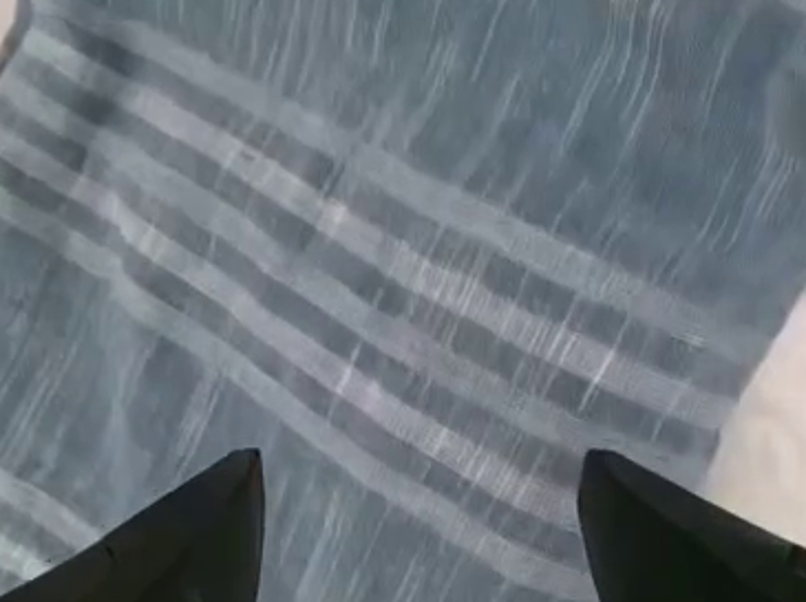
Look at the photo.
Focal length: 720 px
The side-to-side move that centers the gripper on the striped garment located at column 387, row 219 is 2 millimetres to the left.
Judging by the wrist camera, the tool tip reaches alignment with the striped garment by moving up.
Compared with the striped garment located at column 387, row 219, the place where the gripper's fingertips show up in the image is lower.
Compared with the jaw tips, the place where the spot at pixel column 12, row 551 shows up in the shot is lower.
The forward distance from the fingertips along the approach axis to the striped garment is 97 millimetres.
